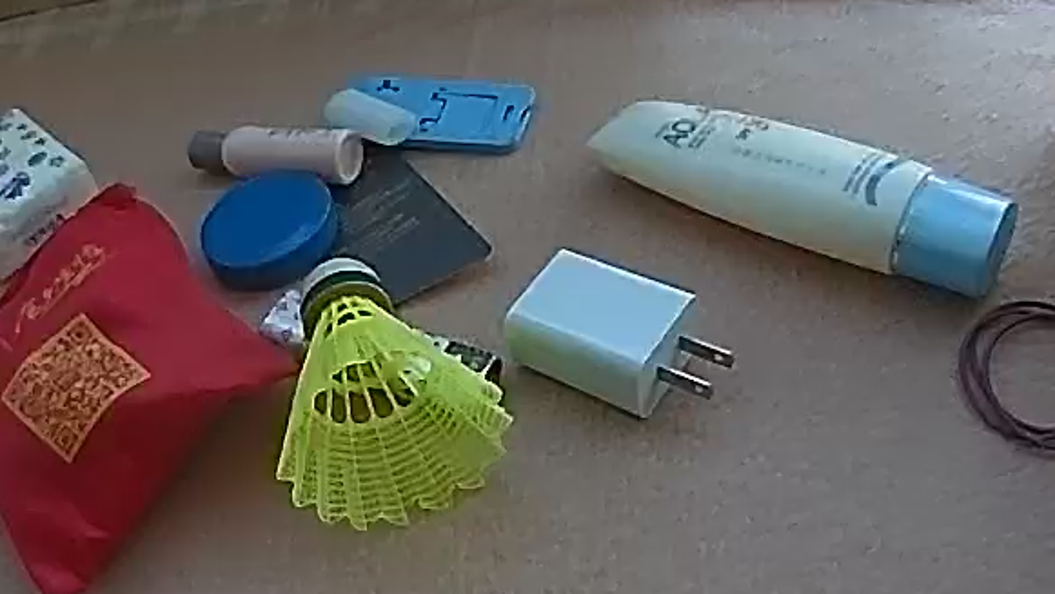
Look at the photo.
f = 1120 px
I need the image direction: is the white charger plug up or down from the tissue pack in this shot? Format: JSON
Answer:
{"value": "down"}
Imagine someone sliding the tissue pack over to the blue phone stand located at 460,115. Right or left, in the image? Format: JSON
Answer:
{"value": "right"}
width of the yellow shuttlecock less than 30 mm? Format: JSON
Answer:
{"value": false}
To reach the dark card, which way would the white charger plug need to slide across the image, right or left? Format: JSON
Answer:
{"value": "left"}
